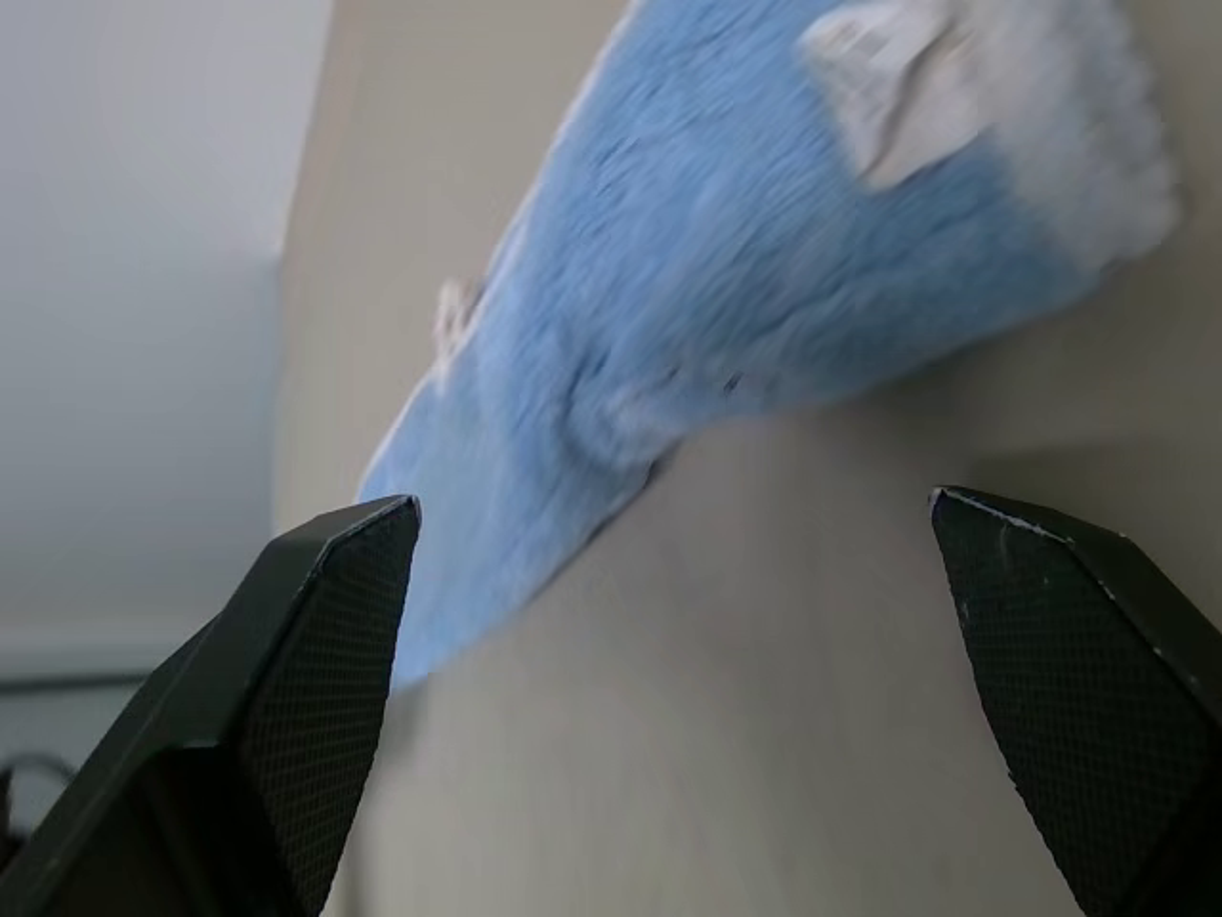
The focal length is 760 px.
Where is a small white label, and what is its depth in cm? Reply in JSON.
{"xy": [888, 62], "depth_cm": 8.0}
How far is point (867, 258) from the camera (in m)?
0.086
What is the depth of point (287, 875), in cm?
6.2
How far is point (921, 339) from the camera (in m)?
0.090
